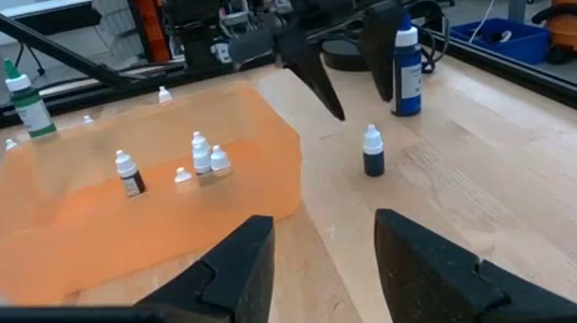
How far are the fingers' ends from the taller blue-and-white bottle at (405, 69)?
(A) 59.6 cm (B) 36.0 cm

B

